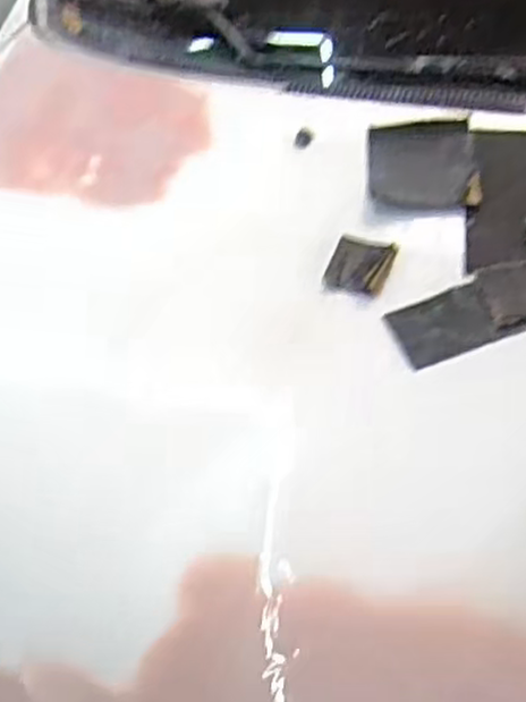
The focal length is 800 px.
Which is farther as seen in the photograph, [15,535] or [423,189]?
[423,189]

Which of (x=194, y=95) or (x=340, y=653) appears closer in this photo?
(x=340, y=653)

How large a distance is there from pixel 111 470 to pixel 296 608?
0.209 metres

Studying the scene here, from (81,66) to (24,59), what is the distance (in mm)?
102

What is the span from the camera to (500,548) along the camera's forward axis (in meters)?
0.622

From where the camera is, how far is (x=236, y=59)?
3.652 ft

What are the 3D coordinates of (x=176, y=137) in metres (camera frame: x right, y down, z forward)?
(-0.105, -0.256, 1.009)

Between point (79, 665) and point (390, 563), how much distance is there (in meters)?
0.274

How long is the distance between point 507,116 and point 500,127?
0.013 m

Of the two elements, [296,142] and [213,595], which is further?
[296,142]

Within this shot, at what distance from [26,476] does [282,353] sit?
26.4cm

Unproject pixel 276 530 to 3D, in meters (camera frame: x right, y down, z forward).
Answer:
(0.011, 0.152, 0.665)

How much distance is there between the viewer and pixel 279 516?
0.672 m

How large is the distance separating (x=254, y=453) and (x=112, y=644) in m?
0.203

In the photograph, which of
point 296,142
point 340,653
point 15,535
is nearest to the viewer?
point 340,653

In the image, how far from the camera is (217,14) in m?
1.149

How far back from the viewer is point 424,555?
2.084ft

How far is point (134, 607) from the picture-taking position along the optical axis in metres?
0.650

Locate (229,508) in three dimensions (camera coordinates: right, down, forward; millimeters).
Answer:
(-29, 136, 679)

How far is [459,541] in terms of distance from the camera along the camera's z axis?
0.634 meters

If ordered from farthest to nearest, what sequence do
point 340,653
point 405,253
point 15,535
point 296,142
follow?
1. point 296,142
2. point 405,253
3. point 15,535
4. point 340,653

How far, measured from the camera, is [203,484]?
2.275 ft

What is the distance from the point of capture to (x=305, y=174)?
92.2 centimetres
